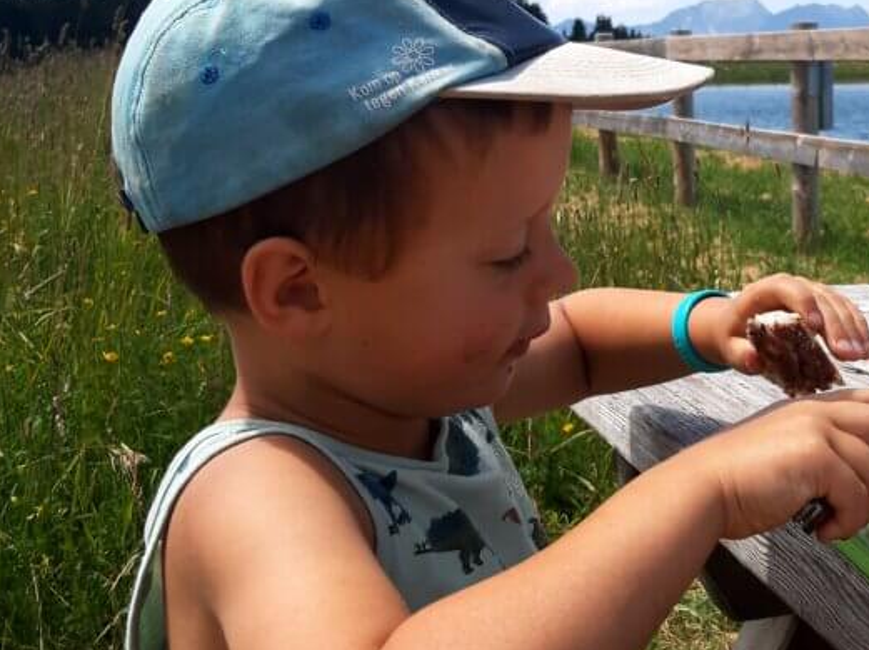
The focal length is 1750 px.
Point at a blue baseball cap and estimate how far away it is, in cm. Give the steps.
Position in the image: (329, 62)
Opposite edges: (112, 102), (706, 67)
Span in the image = sqrt((706 - 112)**2 + (102 - 67)**2) = 595 px
Real span ~ 23.7 cm
Depth = focal length * real span / span in the image = 1750 * 23.7 / 595 = 69.7 cm
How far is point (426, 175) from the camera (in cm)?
70.5
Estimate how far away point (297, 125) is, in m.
0.68
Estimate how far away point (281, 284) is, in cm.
70.9
